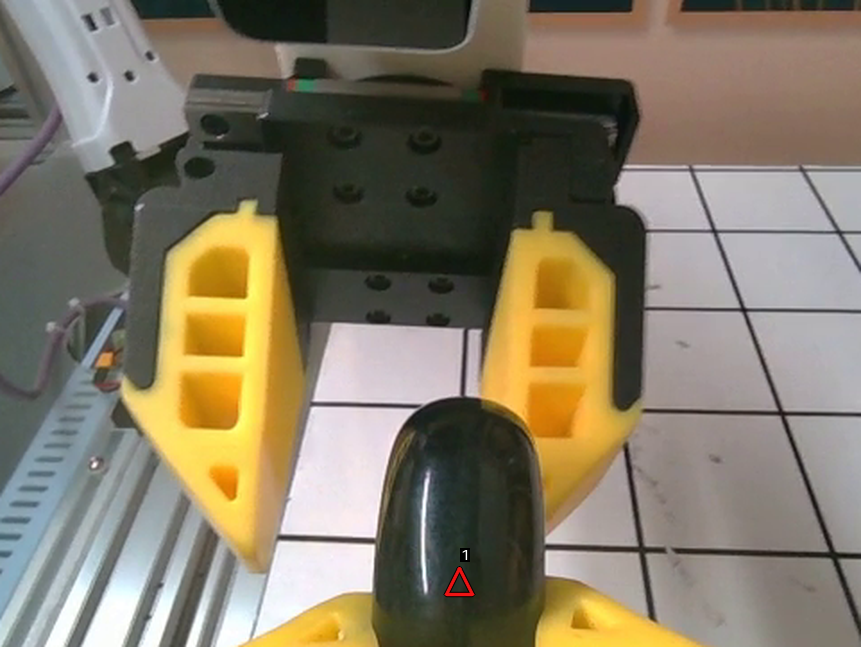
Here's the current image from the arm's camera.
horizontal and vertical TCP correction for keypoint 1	Right: 0 centimetres, then up: 2 centimetres.
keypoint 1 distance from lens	7 centimetres.
